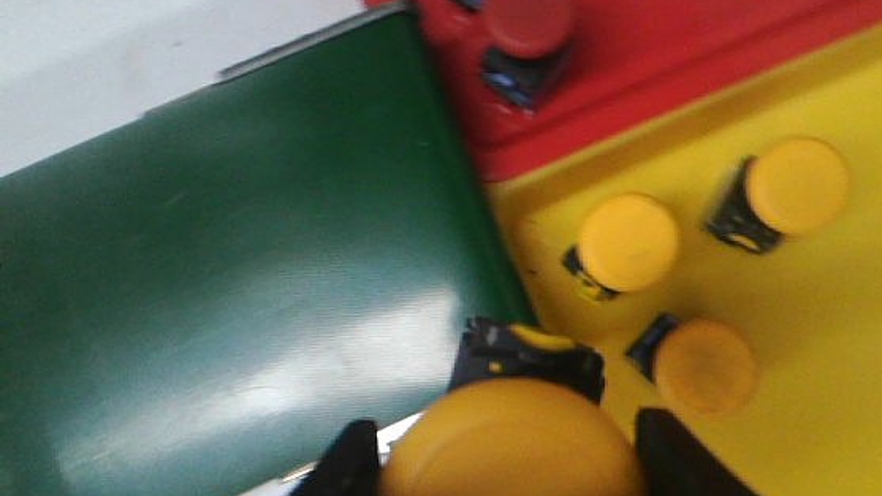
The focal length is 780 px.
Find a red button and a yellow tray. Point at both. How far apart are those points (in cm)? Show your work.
Red button: at (529, 8), depth ≈ 29.7 cm
Yellow tray: at (874, 433), depth ≈ 35.8 cm
Difference across the image ≈ 23.6 cm
Depth difference = 35.8 - 29.7 = 6.1 cm
Straight-line distance = sqrt(difference across the image^2 + depth difference^2) = sqrt(23.6^2 + 6.1^2) = 24.4 cm
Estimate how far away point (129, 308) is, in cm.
29.7
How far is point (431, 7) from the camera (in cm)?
37.3
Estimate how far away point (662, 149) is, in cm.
36.5
